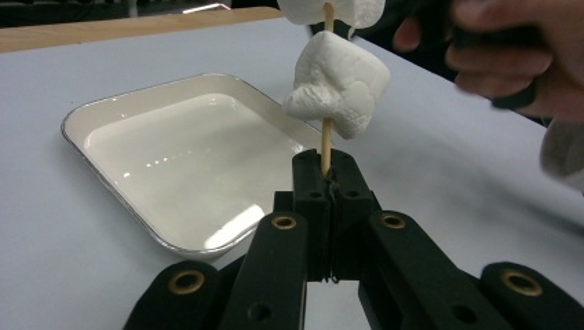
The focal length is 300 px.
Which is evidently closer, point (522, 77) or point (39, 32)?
point (522, 77)

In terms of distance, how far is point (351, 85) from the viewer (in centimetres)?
10.0

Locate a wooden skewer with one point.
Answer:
(327,142)

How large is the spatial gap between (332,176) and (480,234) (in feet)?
0.654

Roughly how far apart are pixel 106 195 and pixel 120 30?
0.955 feet

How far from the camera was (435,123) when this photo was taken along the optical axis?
13.77 inches

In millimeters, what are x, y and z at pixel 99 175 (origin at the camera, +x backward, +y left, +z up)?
(-168, 109, -6)

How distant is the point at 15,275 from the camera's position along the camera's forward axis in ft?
0.455

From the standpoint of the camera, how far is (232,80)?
281mm

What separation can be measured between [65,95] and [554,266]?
0.403 metres

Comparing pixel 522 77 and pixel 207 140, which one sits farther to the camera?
pixel 207 140

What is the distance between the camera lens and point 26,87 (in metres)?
0.234

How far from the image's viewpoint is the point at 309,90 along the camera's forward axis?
0.329ft

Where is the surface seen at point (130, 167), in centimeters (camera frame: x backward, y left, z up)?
(-19.9, 10.8, -0.1)

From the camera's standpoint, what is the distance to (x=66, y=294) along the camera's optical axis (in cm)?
13.8

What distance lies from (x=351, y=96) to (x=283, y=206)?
44 mm

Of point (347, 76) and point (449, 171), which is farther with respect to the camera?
point (449, 171)

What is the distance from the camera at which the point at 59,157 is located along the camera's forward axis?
19.3 centimetres
